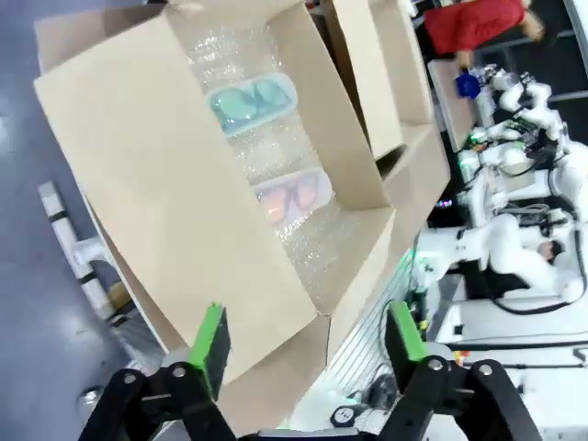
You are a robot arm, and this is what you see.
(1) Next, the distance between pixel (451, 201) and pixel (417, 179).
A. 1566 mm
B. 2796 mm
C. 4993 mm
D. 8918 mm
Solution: A
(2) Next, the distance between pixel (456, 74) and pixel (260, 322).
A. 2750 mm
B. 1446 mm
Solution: A
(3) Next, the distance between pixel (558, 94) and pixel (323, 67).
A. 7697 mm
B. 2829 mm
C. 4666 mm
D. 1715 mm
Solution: C
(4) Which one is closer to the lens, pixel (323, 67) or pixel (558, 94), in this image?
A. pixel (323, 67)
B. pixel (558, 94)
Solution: A
